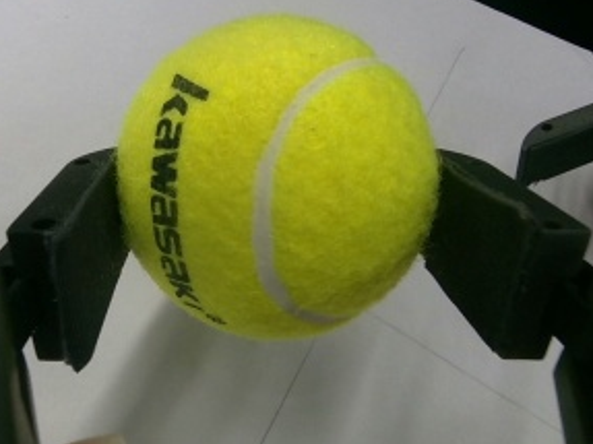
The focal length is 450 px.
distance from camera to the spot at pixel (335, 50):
7.2 centimeters.
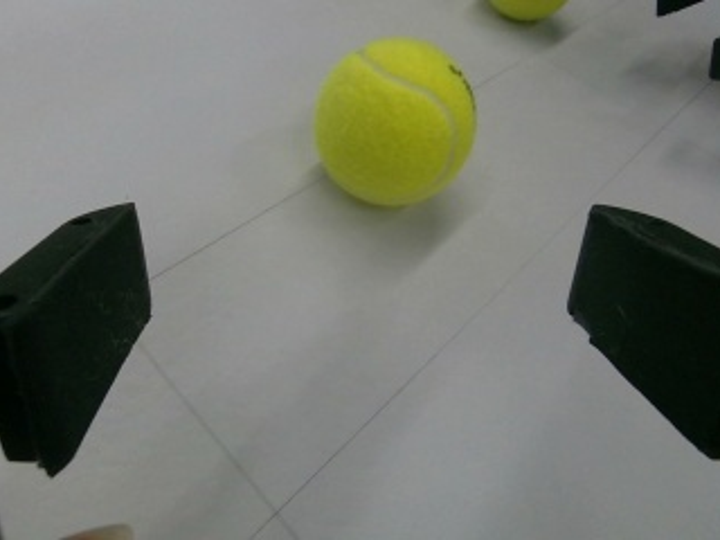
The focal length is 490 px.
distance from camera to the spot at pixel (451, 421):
17.0 centimeters.
